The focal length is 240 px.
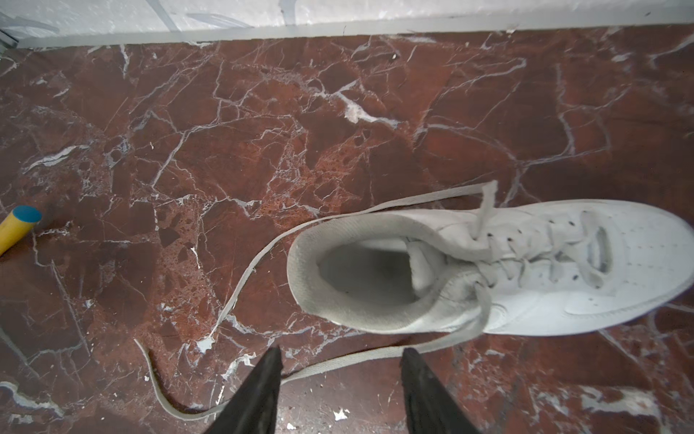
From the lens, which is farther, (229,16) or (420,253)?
(229,16)

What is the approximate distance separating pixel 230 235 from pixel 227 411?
0.799 feet

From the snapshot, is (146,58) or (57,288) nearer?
(57,288)

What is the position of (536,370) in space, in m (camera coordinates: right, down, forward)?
(0.168, 0.120, 0.207)

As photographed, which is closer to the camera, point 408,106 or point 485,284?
point 485,284

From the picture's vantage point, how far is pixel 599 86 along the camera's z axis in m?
0.24

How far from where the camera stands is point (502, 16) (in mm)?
283

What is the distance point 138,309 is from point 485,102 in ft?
1.48

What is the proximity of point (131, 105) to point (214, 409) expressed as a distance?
1.310 ft

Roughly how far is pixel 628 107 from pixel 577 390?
0.25m

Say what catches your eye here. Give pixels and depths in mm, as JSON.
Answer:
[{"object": "shoe", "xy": [563, 286], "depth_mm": 160}]

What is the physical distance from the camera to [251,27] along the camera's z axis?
36.7 cm

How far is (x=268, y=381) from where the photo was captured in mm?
76

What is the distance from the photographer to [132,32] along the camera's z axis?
414 mm

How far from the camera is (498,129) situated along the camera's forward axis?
25.2 centimetres

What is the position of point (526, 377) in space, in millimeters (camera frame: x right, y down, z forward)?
(160, 126, 207)

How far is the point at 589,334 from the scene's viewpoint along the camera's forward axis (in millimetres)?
205

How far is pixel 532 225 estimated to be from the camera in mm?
157
